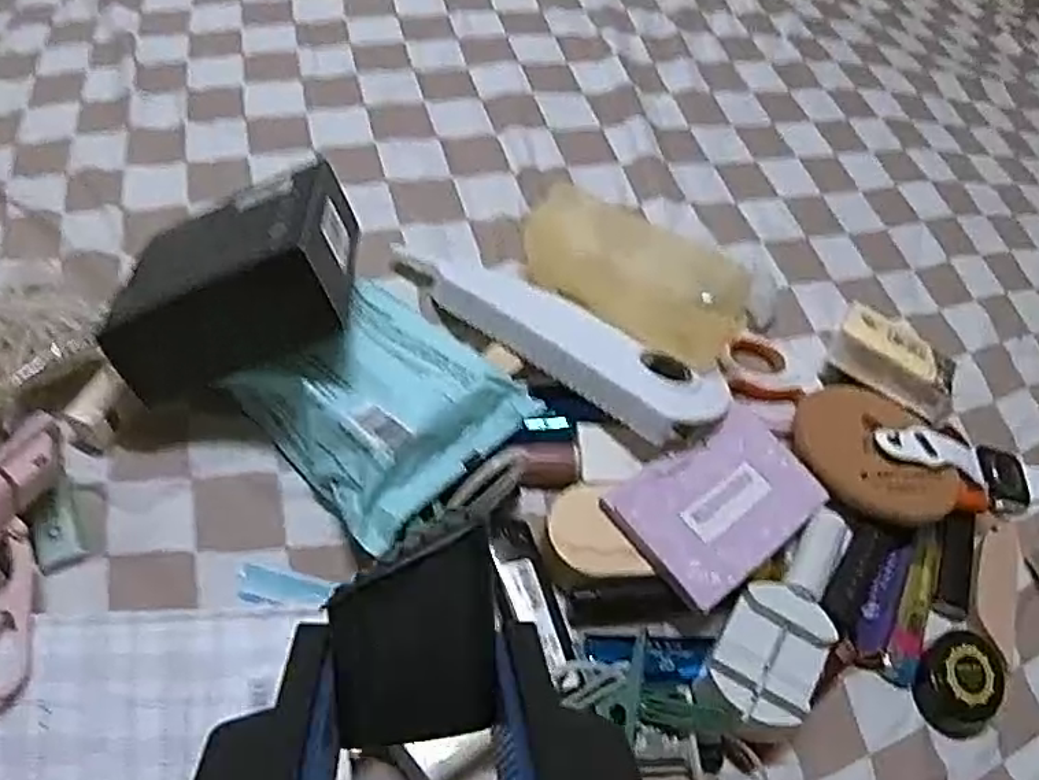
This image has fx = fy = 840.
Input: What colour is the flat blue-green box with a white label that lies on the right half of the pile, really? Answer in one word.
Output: Lilac
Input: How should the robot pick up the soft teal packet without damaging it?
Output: Grip it gently, without crushing
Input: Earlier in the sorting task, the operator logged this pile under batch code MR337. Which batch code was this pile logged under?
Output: Batch code MR337
Input: Please tell me whether the larger black box at (x=239, y=292) or the small black box at (x=413, y=627) is farther from the camera.
Output: the larger black box
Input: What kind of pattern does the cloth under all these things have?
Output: It has a checkerboard pattern of brownish and white squares.
